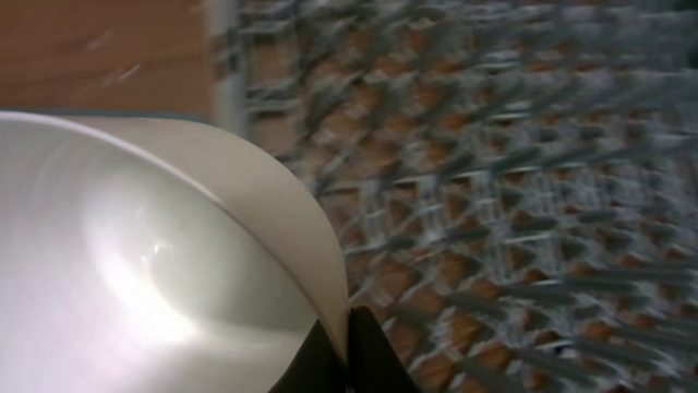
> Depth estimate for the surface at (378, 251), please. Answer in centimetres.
28.1 cm
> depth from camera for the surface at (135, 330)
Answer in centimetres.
12.9 cm
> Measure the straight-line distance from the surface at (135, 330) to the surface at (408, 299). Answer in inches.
7.8 in
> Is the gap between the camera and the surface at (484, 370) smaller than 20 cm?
no
